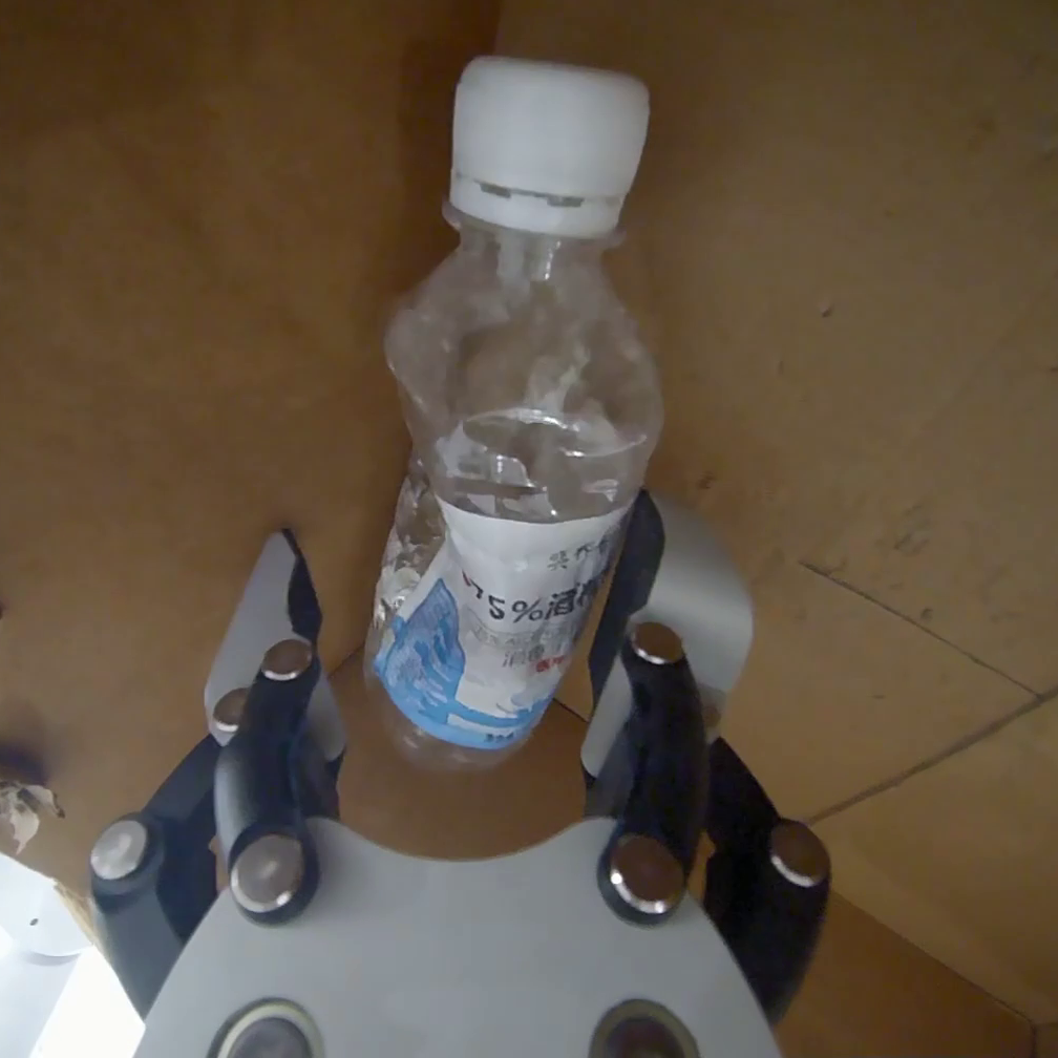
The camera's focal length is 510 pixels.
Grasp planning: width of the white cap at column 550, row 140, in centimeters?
Approx. 2.8 cm.

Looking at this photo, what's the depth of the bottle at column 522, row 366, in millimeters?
Approx. 81 mm.

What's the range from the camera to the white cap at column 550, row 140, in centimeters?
Approx. 6.7 cm.

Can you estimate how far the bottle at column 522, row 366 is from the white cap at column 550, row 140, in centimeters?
Approx. 3.2 cm.

